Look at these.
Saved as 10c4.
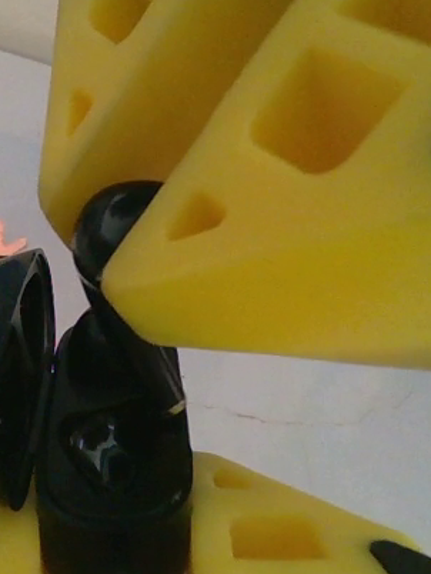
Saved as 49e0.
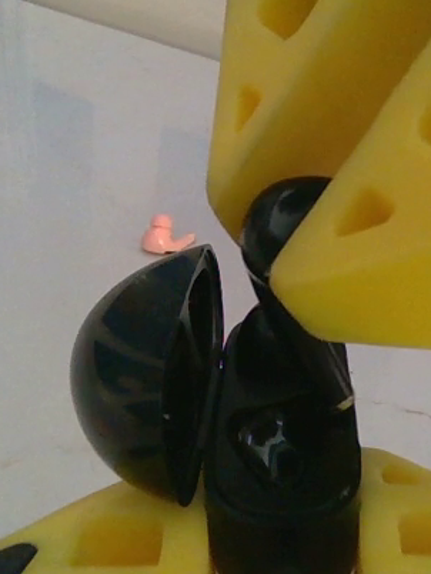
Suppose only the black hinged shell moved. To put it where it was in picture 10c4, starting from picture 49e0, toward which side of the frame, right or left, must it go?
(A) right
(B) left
B
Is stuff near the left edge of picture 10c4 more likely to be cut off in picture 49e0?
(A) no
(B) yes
A
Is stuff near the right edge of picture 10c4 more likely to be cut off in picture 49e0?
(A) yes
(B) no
A
